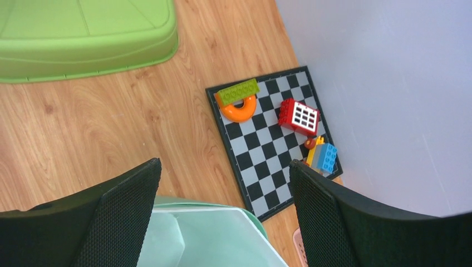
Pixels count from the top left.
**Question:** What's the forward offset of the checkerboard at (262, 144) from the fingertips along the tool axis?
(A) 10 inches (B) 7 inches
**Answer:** A

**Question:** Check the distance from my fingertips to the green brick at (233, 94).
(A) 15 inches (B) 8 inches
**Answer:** A

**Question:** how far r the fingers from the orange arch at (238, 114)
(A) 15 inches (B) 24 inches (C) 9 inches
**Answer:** A

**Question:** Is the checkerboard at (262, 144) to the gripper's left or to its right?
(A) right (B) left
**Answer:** A

